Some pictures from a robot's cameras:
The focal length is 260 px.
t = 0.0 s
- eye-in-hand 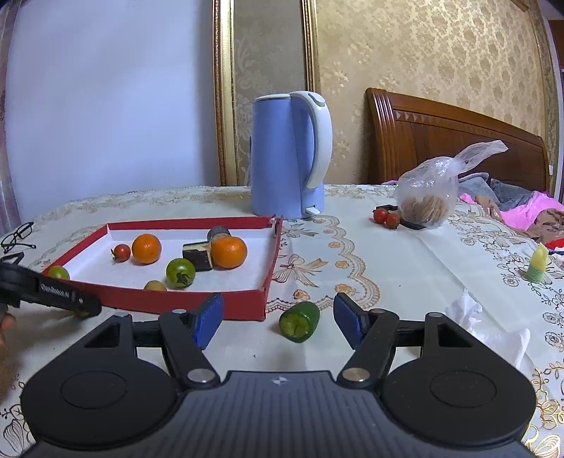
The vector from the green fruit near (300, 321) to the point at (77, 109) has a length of 51.2in.
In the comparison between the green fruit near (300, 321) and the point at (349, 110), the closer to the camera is the green fruit near (300, 321).
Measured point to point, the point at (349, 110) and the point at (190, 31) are 30.3in apart.
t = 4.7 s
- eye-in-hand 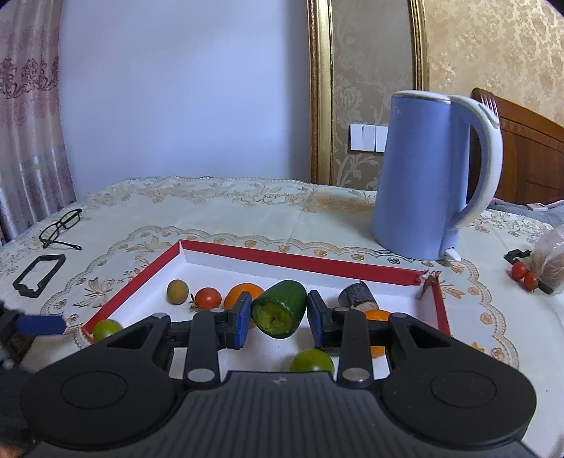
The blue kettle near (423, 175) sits 11.7in from the camera.
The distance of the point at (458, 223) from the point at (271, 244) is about 10.5in.
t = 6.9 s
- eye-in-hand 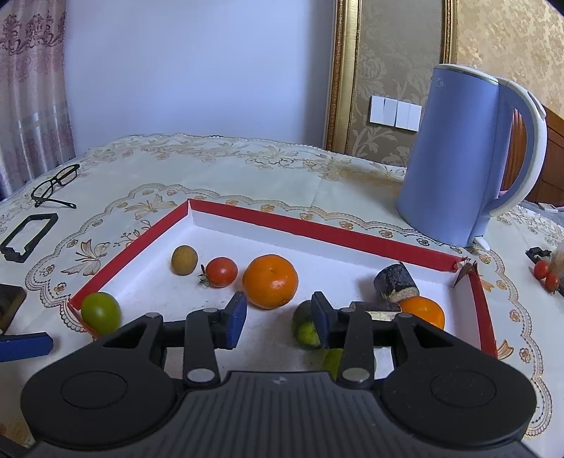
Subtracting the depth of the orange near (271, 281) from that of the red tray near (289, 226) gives 2.9in.
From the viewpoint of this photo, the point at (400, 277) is 7.8in away.
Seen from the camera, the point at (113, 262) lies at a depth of 7.9in.
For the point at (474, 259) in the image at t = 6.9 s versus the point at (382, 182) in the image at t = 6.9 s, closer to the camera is the point at (474, 259) in the image at t = 6.9 s.
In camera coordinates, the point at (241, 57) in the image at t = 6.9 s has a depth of 29.9in.
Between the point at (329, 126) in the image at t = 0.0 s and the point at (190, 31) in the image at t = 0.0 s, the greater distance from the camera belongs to the point at (190, 31) in the image at t = 0.0 s.
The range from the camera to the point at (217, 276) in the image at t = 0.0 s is 12.2in.
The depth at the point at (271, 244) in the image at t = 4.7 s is 15.3in.
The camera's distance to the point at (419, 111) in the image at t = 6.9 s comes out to 27.2in.
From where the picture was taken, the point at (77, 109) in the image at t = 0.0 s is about 33.0in away.
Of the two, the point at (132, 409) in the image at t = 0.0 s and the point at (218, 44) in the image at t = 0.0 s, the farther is the point at (218, 44) in the image at t = 0.0 s.
